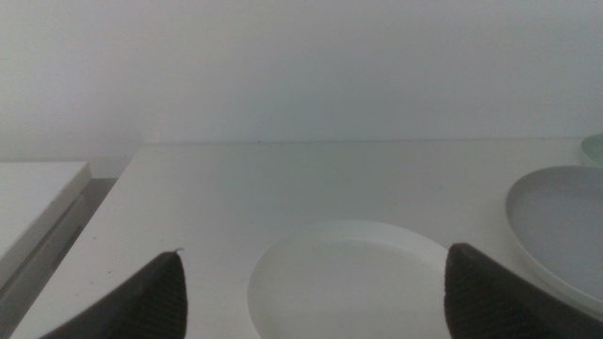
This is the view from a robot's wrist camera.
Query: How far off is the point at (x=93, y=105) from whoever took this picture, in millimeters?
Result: About 611 mm from the camera.
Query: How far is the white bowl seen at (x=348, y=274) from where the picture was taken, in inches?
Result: Maybe 15 in.
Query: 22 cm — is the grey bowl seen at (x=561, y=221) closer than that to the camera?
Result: no
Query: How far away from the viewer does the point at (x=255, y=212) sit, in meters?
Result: The point at (x=255, y=212) sits about 0.48 m away.
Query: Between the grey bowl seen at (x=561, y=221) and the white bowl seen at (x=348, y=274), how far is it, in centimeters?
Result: About 25 cm, straight-line.
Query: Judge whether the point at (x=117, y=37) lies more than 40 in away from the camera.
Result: no
